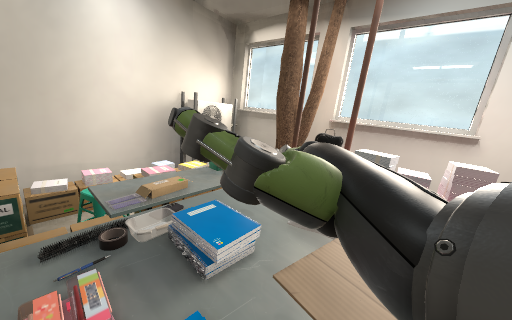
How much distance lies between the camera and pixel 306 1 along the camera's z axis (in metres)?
2.391

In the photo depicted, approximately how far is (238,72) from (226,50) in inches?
16.99

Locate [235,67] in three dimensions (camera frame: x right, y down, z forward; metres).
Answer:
(-0.401, -1.808, 3.934)

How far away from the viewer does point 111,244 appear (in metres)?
0.695

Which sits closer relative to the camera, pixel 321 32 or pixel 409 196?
pixel 409 196

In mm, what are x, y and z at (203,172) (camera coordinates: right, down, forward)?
(-420, 100, 1609)

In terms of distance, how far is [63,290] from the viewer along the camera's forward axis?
21.36 inches

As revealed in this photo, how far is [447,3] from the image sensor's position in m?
2.018

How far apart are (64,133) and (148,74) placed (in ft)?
4.115

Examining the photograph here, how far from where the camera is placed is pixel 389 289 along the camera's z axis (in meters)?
0.057

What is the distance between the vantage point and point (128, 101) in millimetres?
2745

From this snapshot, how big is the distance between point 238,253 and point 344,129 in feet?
8.359

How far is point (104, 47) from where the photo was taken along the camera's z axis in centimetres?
242.2

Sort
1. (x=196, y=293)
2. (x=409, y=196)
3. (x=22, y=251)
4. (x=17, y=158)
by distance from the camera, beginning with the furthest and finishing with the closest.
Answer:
(x=17, y=158) → (x=22, y=251) → (x=196, y=293) → (x=409, y=196)

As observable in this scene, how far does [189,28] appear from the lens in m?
3.139

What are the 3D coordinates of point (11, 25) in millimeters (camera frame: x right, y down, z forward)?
(-2283, -1256, 1880)

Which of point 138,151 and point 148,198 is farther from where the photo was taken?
point 138,151

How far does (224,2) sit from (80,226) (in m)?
3.353

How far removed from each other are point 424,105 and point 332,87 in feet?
6.667

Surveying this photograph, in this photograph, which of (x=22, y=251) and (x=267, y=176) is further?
(x=22, y=251)

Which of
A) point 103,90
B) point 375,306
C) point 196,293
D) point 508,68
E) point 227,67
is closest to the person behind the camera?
point 375,306

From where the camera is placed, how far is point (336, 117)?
2.910 m

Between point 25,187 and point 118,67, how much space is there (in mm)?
1706
